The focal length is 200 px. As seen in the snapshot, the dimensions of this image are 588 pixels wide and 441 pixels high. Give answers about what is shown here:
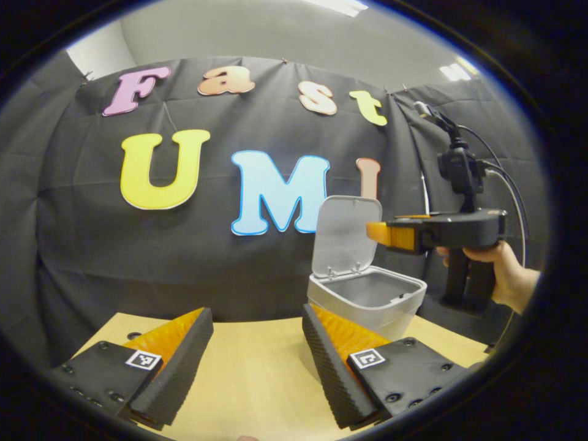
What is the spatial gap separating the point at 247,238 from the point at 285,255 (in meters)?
0.152

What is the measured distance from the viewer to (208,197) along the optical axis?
58.4 cm

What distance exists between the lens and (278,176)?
0.650 meters

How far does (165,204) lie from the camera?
52.0cm

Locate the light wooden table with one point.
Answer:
[256, 380]

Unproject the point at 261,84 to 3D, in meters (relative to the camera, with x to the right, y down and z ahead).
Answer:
(-0.096, -0.654, 0.632)

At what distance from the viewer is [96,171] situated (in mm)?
399

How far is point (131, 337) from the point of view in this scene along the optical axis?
35.2cm

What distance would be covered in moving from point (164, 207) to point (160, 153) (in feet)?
0.709

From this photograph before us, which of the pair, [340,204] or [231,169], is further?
[231,169]

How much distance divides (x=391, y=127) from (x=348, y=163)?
42.1 centimetres

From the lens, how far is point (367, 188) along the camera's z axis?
2.543 feet

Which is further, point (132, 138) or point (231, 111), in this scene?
point (231, 111)

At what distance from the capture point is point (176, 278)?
537 millimetres

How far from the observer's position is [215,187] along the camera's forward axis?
59.2cm

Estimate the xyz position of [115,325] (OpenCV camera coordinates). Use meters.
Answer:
(-0.601, 0.432, 0.372)

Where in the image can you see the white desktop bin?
[364, 306]

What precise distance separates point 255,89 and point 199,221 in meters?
0.641

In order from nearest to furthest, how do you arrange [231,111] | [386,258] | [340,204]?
[340,204] < [231,111] < [386,258]
